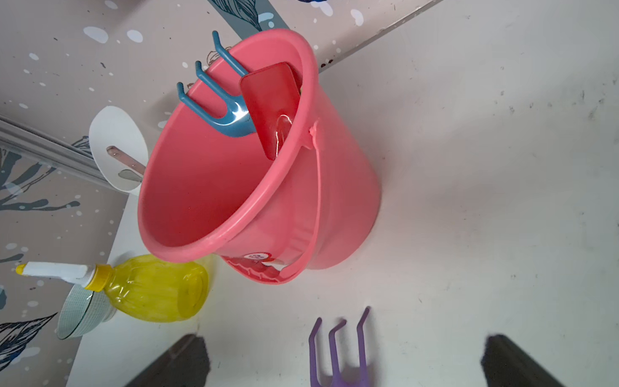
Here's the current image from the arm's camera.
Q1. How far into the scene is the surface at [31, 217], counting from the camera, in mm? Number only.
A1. 712

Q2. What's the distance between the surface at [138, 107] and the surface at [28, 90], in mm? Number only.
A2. 188

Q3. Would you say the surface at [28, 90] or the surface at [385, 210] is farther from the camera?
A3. surface at [28, 90]

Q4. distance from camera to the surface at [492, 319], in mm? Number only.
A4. 229

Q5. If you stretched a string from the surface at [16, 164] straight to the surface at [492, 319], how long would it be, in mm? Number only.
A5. 952

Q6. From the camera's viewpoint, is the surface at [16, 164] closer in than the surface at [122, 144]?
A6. no

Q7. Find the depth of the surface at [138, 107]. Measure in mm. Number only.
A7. 672

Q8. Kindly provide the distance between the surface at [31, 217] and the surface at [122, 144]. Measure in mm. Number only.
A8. 339

